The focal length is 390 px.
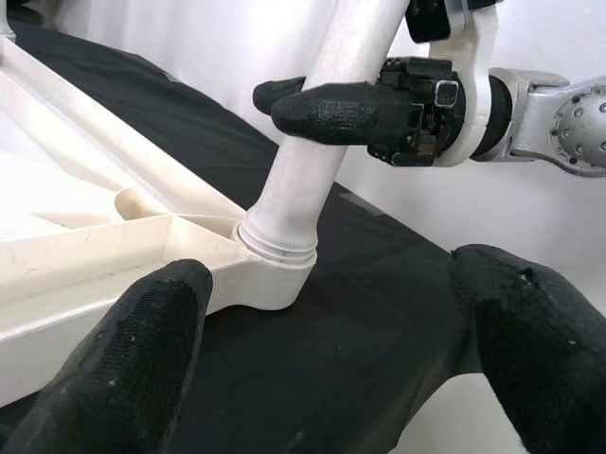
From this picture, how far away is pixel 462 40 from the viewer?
0.201 meters

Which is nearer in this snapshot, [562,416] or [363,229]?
[562,416]

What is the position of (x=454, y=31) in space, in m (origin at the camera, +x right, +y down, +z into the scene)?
(0.077, -0.100, 0.196)

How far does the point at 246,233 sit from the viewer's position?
24.4 centimetres

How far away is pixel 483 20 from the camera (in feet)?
0.628

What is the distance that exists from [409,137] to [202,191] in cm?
17.3

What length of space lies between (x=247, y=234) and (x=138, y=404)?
7.29 inches

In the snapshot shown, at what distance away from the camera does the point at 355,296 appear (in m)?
0.312

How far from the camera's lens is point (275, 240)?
24.0cm

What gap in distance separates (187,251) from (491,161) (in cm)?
20.0

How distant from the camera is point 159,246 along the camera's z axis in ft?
0.751

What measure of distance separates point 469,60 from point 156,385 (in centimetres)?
20.9

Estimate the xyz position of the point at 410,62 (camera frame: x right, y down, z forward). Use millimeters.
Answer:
(53, -83, 195)

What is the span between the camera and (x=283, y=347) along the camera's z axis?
0.767 ft

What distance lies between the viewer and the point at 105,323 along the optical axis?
69 millimetres

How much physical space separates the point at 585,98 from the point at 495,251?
0.179 metres

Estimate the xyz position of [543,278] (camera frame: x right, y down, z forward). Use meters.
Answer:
(0.046, 0.010, 0.073)

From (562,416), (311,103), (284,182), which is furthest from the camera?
(284,182)

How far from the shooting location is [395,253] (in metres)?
0.422

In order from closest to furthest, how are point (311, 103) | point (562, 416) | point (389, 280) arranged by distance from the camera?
1. point (562, 416)
2. point (311, 103)
3. point (389, 280)

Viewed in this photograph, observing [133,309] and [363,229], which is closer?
[133,309]

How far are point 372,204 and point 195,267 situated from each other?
44.9 centimetres

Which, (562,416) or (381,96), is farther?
(381,96)
